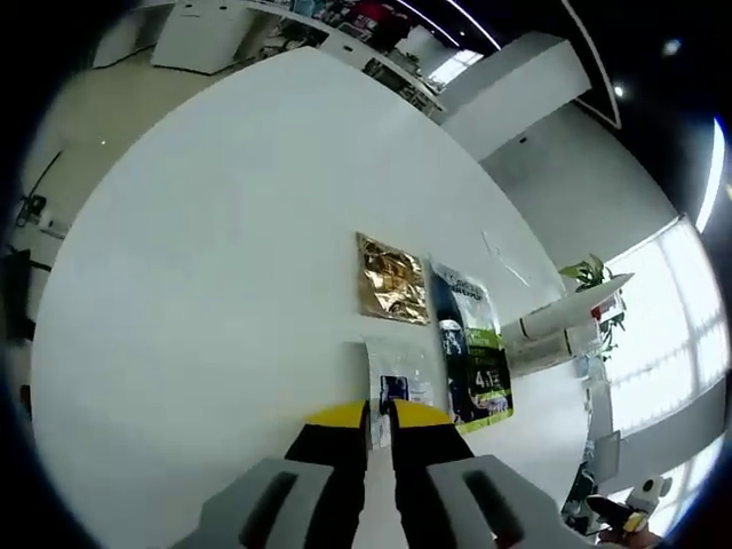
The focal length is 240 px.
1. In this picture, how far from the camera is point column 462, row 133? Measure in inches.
79.9 inches.
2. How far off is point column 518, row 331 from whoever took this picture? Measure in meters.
0.236 meters.
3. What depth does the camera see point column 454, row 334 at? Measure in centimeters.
19.8 centimeters.
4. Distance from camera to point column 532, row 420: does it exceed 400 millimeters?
No.
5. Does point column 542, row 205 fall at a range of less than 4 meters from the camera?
Yes.
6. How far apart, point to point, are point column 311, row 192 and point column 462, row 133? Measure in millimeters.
2611 millimeters.
